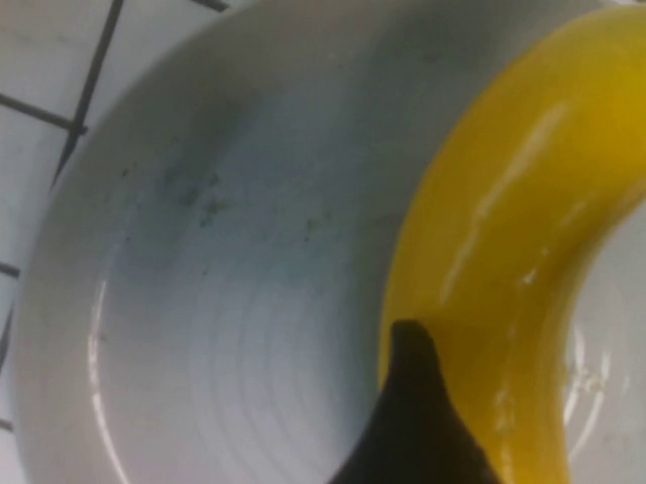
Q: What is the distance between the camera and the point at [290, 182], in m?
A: 0.157m.
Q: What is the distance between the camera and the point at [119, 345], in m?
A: 0.160m.
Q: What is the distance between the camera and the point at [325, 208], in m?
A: 0.158m.
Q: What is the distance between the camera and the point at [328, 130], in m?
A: 0.156m.
